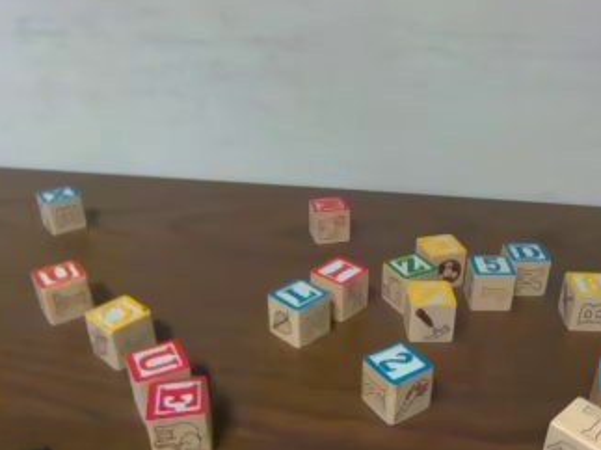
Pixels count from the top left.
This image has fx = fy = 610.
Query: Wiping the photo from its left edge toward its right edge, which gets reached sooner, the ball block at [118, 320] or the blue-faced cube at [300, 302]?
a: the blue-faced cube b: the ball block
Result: b
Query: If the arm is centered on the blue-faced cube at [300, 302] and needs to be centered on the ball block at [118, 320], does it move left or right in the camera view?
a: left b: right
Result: a
